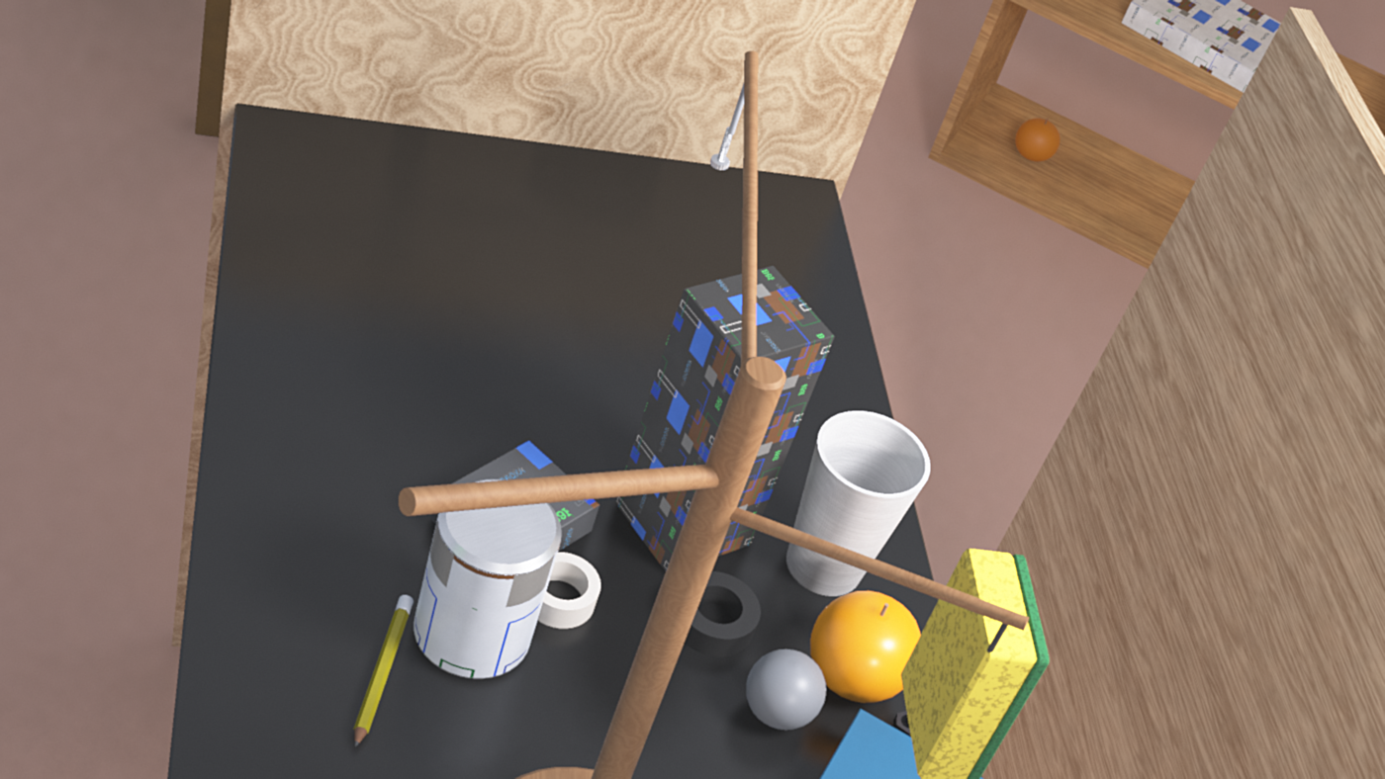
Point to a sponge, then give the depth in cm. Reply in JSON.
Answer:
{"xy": [969, 678], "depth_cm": 88.0}

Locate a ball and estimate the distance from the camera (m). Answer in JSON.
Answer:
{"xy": [785, 689], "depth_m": 1.184}

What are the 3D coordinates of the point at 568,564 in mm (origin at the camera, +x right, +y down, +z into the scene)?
(-81, 114, 1249)

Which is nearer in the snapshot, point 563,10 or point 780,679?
point 780,679

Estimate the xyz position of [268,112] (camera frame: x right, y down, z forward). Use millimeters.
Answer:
(-338, -221, 1530)

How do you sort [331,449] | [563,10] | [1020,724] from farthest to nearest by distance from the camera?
[1020,724] > [563,10] > [331,449]

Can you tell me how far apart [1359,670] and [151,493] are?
4.333ft

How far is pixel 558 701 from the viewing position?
3.907ft

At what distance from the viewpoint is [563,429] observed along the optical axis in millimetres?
1359

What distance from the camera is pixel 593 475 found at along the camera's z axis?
81.1cm

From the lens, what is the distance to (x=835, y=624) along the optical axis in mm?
1217

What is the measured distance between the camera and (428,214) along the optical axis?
1489mm

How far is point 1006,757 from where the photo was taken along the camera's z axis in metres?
1.995

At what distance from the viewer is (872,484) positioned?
4.284 feet

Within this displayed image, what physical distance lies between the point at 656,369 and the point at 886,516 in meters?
0.259

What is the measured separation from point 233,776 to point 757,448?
0.428 meters

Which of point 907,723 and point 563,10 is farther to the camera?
point 563,10

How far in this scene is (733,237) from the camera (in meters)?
1.561

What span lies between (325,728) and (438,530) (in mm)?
136
